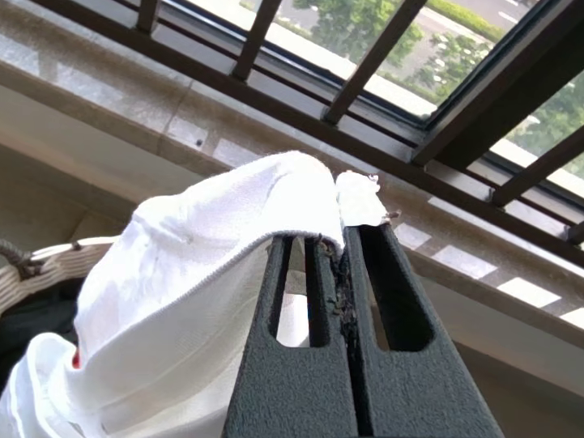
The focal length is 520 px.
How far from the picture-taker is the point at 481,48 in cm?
65.5

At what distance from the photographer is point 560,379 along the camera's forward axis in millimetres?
924

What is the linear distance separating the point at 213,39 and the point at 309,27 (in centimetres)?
12.7

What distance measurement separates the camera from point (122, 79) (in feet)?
2.19

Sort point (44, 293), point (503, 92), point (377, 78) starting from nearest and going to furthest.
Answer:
point (44, 293) < point (503, 92) < point (377, 78)

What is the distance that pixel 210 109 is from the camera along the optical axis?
27.31 inches

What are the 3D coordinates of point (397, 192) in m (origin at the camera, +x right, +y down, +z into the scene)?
(0.149, -0.038, 0.744)

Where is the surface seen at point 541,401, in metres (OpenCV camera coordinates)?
(0.468, 0.341, 0.993)

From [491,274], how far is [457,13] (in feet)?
1.16

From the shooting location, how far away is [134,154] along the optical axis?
2.293 feet

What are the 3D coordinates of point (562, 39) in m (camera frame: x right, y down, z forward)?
(0.285, -0.189, 0.549)

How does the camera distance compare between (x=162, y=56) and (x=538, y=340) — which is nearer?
(x=162, y=56)

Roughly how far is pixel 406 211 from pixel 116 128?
40.2 cm

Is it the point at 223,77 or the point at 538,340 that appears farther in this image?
the point at 538,340

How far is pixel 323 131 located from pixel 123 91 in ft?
0.85

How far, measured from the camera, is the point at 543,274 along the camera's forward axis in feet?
2.54

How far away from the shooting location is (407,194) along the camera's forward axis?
74.8 cm

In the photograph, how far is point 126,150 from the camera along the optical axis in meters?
0.70

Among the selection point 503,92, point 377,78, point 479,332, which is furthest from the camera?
point 479,332

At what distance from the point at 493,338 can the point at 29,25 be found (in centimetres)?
82.2

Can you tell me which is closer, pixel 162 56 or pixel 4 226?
pixel 162 56

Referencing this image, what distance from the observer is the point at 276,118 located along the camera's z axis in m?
0.69

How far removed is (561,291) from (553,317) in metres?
0.05
